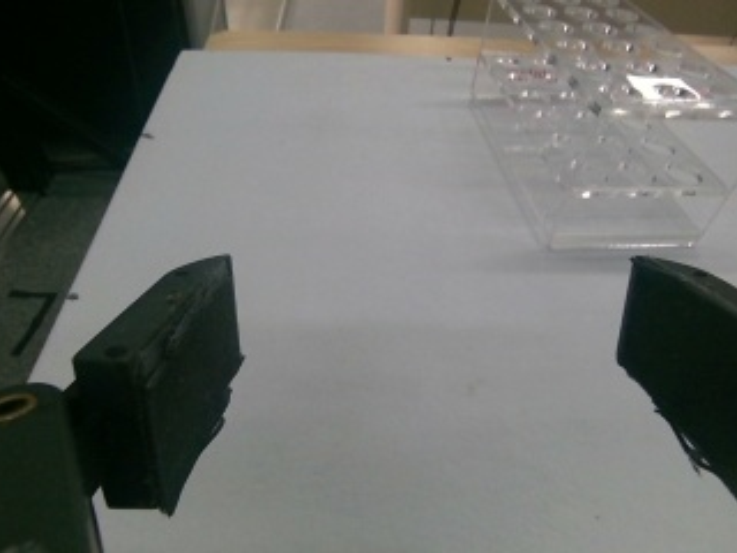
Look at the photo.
### Of point (685, 326) and point (362, 307), which has the smaller depth?
point (685, 326)

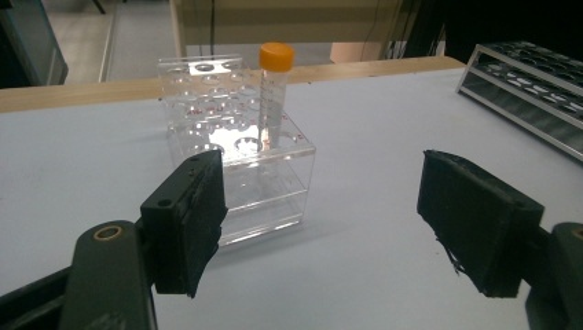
### Of point (35, 39) and point (151, 248), which has the smaller depth?
point (151, 248)

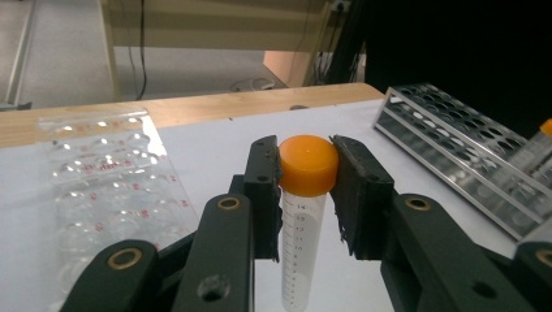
### Of point (17, 87) and point (445, 157), which has the smaller depth?
point (445, 157)

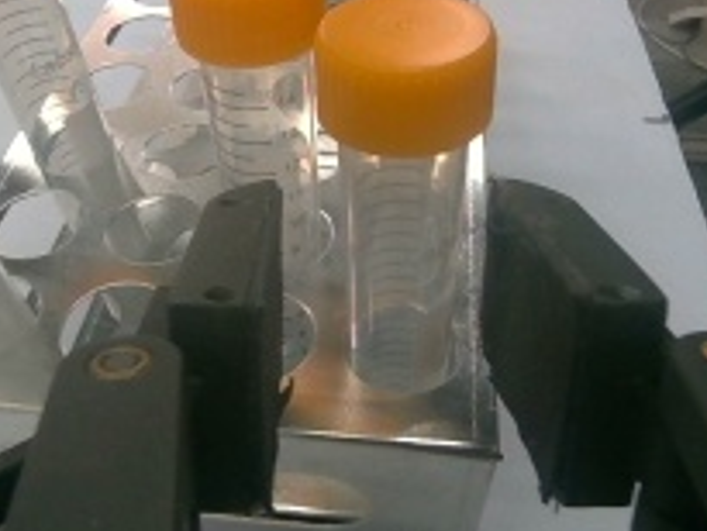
### Of point (663, 232) and point (501, 91), which has the smaller depth?
point (663, 232)

